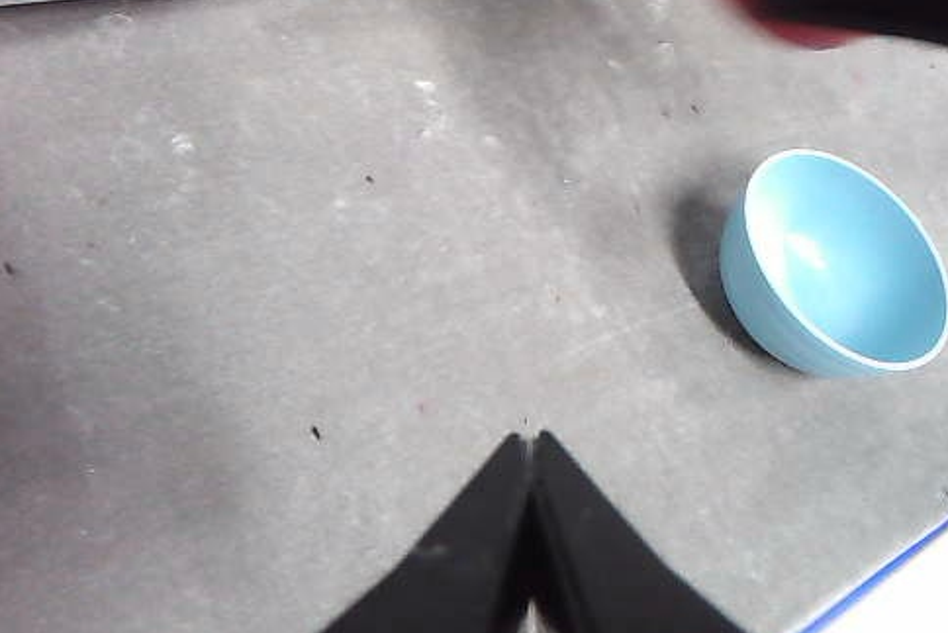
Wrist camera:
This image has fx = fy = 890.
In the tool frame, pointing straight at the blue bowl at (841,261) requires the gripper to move down.
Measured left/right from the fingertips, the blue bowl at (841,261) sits 16.9 cm right.
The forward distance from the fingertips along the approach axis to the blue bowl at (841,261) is 35.2 cm.
